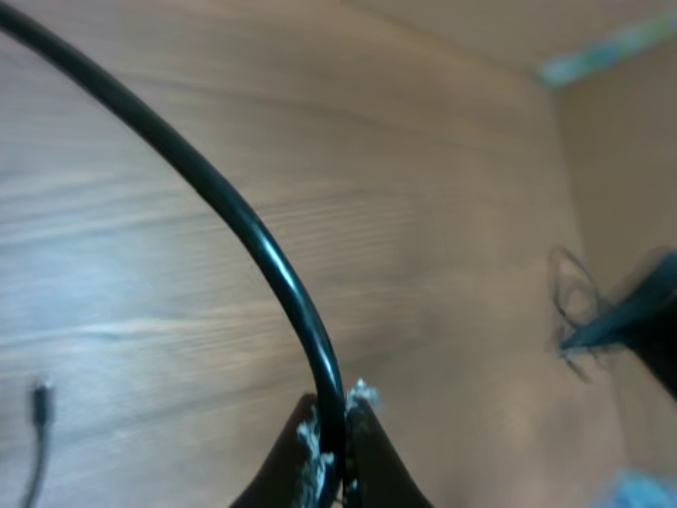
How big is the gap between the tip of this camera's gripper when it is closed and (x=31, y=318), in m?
0.312

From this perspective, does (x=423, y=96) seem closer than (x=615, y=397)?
Yes

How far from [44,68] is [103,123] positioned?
0.183 feet

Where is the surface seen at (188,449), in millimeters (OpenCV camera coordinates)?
(-122, 159, 371)

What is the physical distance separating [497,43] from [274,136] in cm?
51.1

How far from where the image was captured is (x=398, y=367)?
537mm

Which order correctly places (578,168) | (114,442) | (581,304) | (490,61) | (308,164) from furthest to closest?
1. (578,168)
2. (581,304)
3. (490,61)
4. (308,164)
5. (114,442)

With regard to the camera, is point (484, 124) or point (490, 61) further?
point (490, 61)

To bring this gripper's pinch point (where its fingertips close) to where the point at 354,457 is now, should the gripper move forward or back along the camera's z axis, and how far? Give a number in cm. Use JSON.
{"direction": "back", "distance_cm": 2.9}

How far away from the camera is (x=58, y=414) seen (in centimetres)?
32.0

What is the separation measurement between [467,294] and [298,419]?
1.977 feet

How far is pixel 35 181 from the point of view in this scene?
33.7 centimetres

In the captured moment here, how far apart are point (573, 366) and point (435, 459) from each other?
403 mm

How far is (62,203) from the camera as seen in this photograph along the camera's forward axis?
0.346 metres

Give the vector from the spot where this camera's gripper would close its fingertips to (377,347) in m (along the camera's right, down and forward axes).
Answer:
(0.045, 0.073, 0.426)

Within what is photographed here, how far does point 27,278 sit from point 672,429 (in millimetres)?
1032

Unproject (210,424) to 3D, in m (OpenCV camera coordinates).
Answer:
(-0.108, 0.144, 0.387)

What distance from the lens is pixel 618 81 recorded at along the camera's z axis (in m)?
0.876

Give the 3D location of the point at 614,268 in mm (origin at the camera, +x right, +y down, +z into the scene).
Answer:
(547, 29, 900)

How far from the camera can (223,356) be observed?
0.404 metres

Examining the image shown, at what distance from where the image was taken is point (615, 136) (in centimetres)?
88.5

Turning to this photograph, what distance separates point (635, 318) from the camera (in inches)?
9.03

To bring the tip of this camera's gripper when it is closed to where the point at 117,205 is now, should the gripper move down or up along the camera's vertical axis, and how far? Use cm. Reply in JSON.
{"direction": "up", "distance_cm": 7.3}

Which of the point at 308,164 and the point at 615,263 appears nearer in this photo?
the point at 308,164

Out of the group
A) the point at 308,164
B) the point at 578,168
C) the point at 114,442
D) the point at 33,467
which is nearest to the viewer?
the point at 33,467

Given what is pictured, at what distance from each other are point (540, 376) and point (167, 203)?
0.631m

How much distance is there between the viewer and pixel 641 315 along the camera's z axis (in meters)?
0.228
